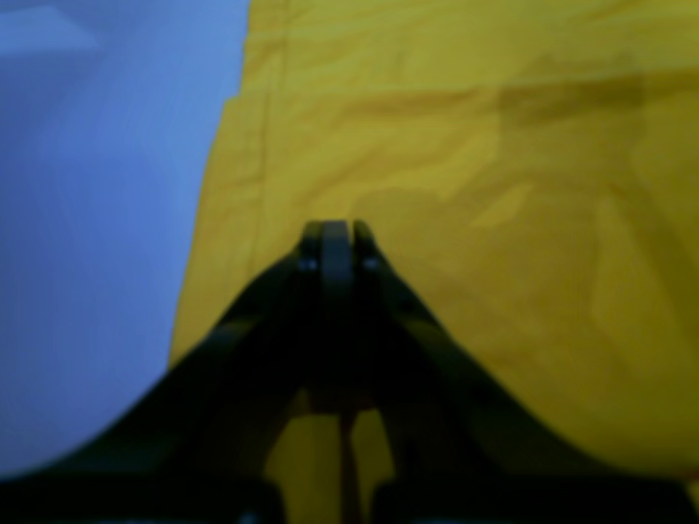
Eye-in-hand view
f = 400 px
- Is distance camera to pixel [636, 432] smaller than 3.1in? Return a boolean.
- false
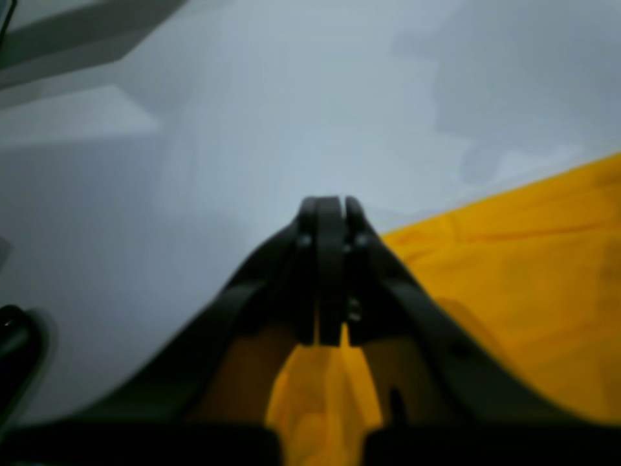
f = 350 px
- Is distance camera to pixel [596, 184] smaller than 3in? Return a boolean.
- false
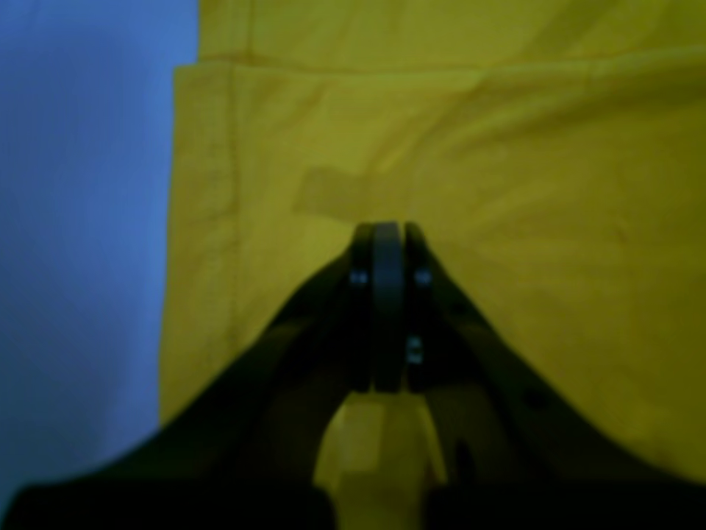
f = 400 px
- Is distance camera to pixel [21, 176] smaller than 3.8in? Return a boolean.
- false
